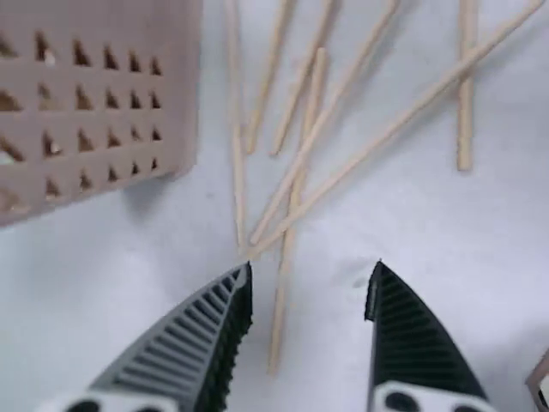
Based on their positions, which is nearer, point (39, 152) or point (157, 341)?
point (157, 341)

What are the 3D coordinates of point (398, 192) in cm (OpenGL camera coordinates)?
(6.3, 0.7, -19.7)

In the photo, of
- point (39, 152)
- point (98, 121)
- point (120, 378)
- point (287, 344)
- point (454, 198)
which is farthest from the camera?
point (287, 344)

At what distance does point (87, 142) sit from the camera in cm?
16.1

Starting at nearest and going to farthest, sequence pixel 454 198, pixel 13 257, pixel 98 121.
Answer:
pixel 98 121
pixel 454 198
pixel 13 257

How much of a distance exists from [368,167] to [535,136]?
0.242 feet

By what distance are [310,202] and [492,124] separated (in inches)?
3.70

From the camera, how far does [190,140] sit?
0.225 metres

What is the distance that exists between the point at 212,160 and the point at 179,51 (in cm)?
6.1

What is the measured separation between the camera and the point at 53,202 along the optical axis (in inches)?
5.97

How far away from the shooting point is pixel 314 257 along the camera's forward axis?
0.221m

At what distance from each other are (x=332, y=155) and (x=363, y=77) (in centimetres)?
4.1

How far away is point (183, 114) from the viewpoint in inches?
8.51

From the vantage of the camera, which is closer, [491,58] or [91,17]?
[91,17]

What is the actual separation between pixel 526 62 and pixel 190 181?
0.593 ft

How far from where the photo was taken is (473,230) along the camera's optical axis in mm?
190

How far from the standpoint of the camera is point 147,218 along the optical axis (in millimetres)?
254

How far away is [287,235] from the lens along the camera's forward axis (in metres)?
0.223

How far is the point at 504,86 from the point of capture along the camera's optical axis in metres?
0.172

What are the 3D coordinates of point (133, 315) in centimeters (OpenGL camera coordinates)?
(-10.2, -7.8, -27.8)

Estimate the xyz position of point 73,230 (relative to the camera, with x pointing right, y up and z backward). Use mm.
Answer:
(-145, -17, -279)

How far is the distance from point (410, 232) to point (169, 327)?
141 millimetres
